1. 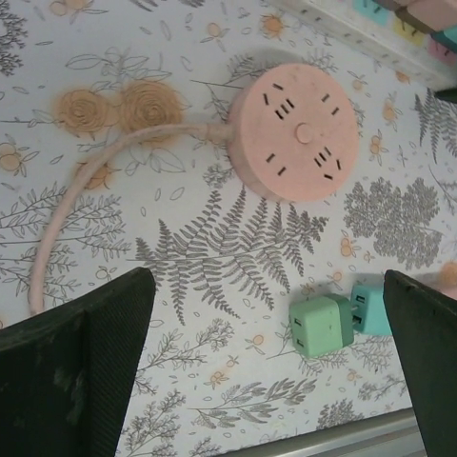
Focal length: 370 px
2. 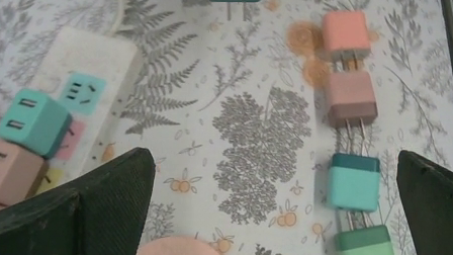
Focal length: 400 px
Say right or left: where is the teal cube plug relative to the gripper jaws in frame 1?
right

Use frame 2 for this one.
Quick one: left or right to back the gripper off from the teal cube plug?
right

